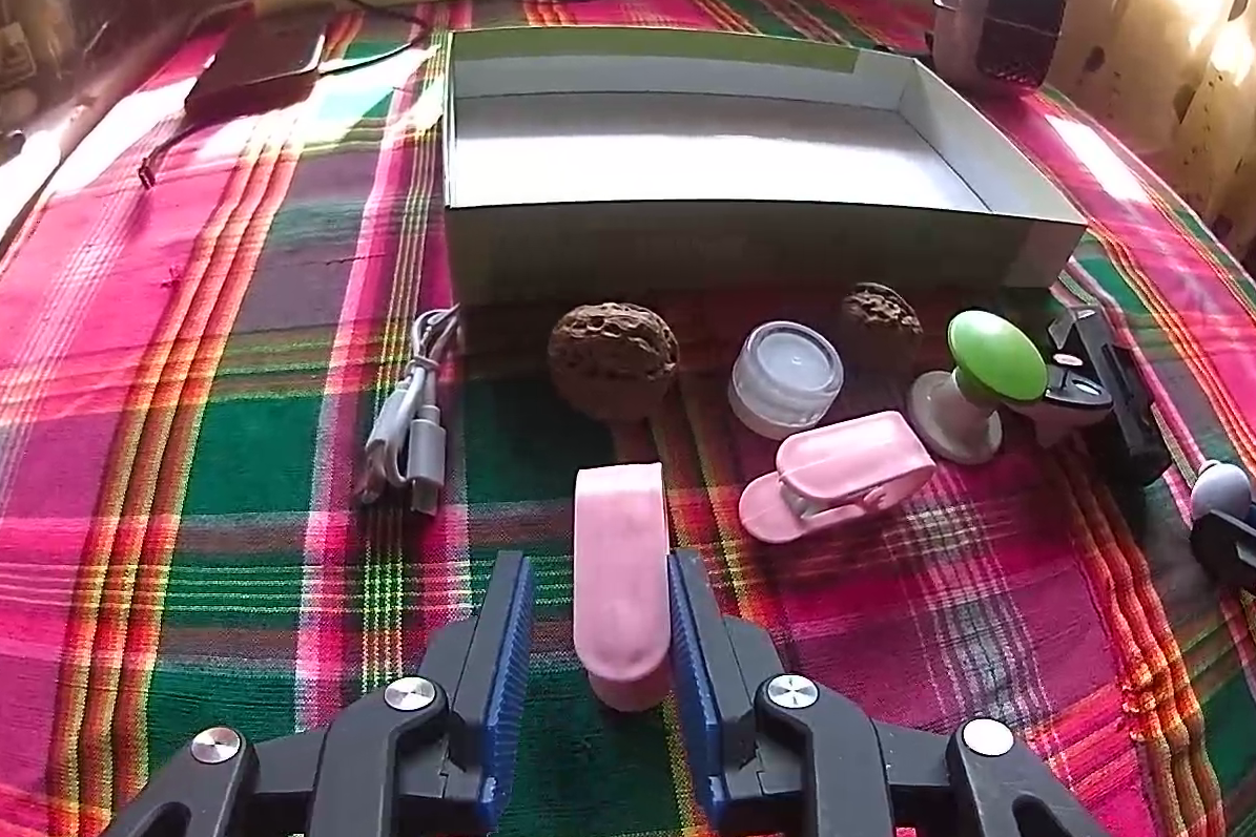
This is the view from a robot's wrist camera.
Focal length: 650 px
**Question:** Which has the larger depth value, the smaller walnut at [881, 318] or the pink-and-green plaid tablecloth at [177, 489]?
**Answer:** The smaller walnut.

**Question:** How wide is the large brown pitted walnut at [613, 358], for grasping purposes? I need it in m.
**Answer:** Around 0.030 metres.

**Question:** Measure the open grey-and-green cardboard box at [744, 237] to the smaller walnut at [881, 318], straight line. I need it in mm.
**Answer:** Around 45 millimetres.

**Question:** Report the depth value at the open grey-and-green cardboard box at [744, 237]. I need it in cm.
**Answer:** Around 17.9 centimetres.

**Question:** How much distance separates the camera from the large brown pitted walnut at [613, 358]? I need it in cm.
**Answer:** Around 14.7 centimetres.

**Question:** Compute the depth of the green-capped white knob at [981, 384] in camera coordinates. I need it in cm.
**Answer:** Around 14.4 centimetres.

